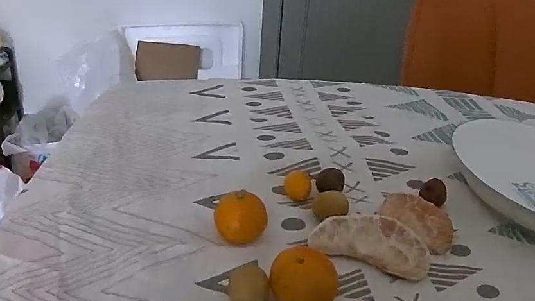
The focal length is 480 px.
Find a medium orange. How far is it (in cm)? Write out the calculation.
Pixel: (239, 217)
Opposite edges: (231, 191), (249, 244)
Span in the image = sqrt((249 - 231)**2 + (244 - 191)**2) = 56 px
Actual span ~ 4.0 cm
Distance = focal length * actual span / span in the image = 480 * 4.0 / 56 = 34.3 cm
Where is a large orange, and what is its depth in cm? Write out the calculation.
Pixel: (303, 278)
Opposite edges: (268, 280), (338, 280)
Span in the image = 338 - 268 = 70 px
Actual span ~ 4.2 cm
Distance = focal length * actual span / span in the image = 480 * 4.2 / 70 = 28.8 cm
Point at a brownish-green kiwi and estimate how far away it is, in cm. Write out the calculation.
Pixel: (248, 286)
Opposite edges: (227, 296), (269, 279)
Span in the image = sqrt((269 - 227)**2 + (296 - 279)**2) = 45 px
Actual span ~ 2.8 cm
Distance = focal length * actual span / span in the image = 480 * 2.8 / 45 = 29.9 cm
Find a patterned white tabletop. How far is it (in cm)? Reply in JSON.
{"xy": [149, 241], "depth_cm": 33.7}
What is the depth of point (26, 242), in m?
0.325
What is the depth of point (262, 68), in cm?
181.1
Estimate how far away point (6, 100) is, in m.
1.648
